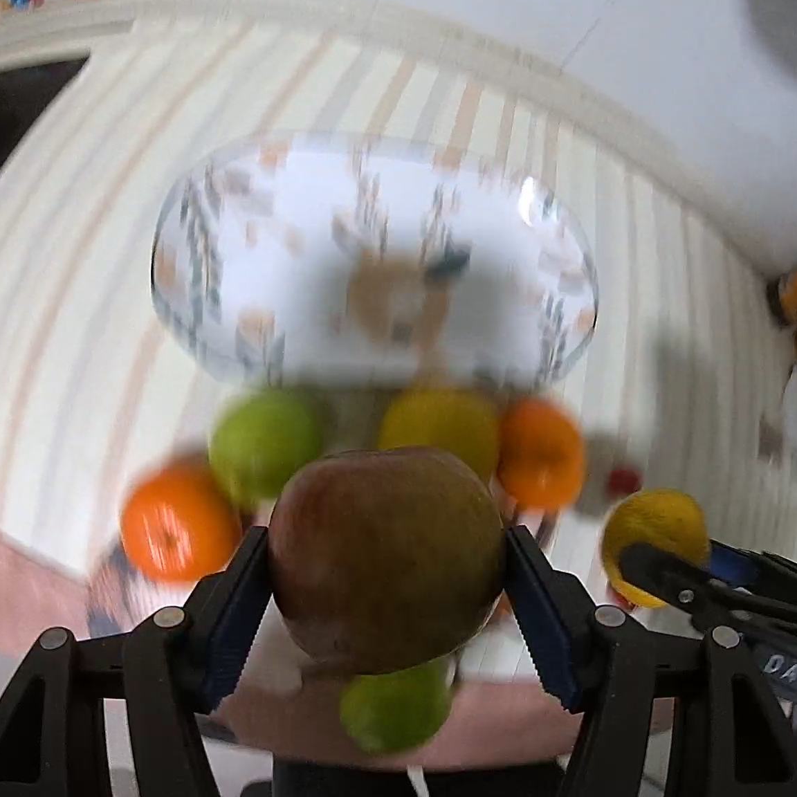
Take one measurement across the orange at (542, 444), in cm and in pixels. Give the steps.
Physical span ≈ 5.6 cm
Edge pixels: (538, 509), (545, 399)
Apparent span = √((545 − 538)² + (509 − 399)²) = 110 px
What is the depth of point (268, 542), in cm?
9.9
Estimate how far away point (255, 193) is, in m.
0.221
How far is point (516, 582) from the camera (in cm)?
9.2
